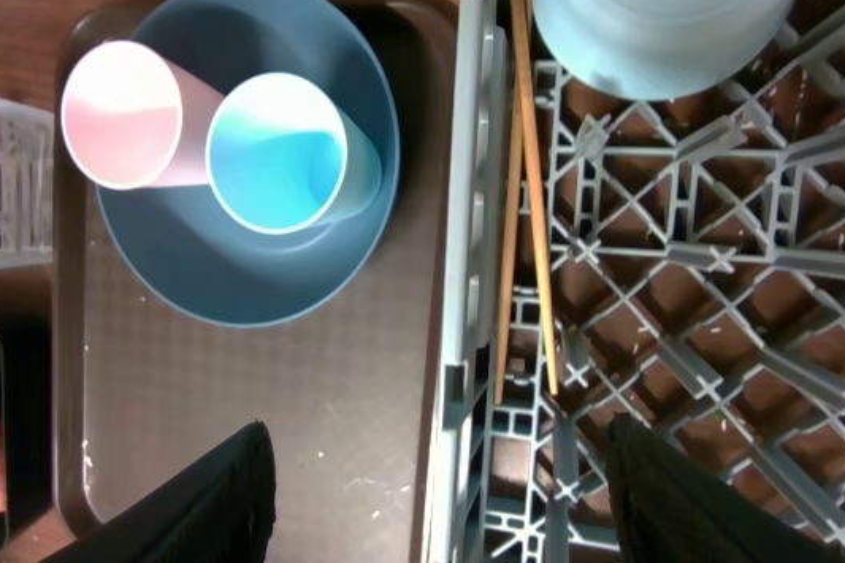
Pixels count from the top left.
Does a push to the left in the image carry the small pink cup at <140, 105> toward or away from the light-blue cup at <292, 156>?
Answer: away from
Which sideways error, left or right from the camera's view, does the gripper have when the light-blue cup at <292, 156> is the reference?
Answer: right
